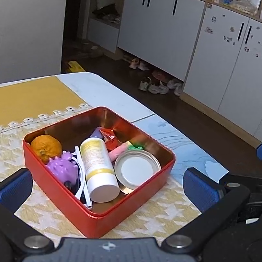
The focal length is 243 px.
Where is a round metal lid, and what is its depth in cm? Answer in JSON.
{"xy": [136, 167], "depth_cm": 38.6}
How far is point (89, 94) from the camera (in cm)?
63.7
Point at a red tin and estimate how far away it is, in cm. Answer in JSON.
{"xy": [127, 207], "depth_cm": 31.8}
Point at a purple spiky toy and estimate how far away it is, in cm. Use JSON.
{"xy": [63, 168], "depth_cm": 33.5}
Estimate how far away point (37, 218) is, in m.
0.317
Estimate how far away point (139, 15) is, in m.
2.415
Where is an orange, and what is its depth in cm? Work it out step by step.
Pixel: (45, 147)
Edge pixels: (37, 156), (56, 139)
Apparent size = sqrt((56 - 37)^2 + (156 - 139)^2) = 25 px
Real size ≈ 4.1 cm
Depth = focal length * real size / apparent size = 243 * 4.1 / 25 = 39.9 cm
